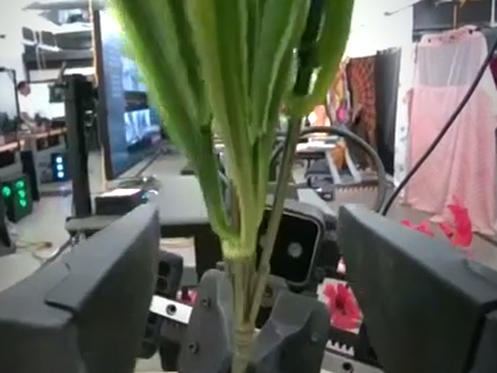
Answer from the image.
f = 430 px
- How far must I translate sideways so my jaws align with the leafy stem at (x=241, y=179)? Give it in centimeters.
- Left: 0.3 centimetres
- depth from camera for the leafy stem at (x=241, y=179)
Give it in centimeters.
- 10.7 centimetres
